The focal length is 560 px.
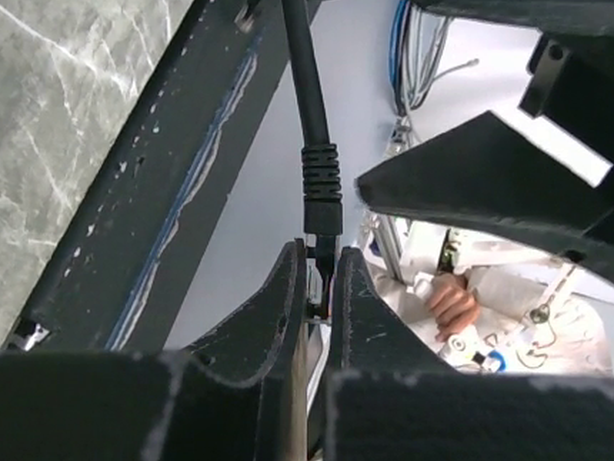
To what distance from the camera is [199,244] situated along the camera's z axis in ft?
1.342

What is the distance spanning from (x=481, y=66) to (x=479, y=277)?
0.428m

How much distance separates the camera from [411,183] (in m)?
0.186

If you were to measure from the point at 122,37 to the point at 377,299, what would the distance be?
243mm

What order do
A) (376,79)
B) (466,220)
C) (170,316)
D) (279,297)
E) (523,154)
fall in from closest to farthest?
(279,297)
(466,220)
(523,154)
(170,316)
(376,79)

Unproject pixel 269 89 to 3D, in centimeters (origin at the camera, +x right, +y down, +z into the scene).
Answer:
(-3.0, -11.2, 44.2)

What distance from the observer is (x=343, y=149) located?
665 mm

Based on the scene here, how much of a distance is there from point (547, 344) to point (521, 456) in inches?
45.30

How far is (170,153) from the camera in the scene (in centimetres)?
35.5

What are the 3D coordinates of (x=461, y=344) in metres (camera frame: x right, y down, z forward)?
(0.297, 0.218, 1.065)

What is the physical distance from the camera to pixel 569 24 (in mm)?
117

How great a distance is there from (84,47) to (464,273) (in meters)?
0.978

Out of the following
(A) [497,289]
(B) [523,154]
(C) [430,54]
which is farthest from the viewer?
(A) [497,289]

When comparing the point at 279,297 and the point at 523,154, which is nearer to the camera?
the point at 279,297

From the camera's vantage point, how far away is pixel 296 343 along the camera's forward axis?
8.7 cm

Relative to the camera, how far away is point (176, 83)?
0.340 m

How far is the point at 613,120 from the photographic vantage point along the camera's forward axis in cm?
19.3

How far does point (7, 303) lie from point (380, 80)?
22.47 inches

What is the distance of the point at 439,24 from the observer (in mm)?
888

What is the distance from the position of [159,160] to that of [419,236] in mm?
794

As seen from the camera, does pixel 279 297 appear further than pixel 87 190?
No

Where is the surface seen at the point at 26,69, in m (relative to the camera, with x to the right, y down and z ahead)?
(-0.121, -0.070, 0.246)

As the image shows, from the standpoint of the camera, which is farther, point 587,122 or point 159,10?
point 159,10
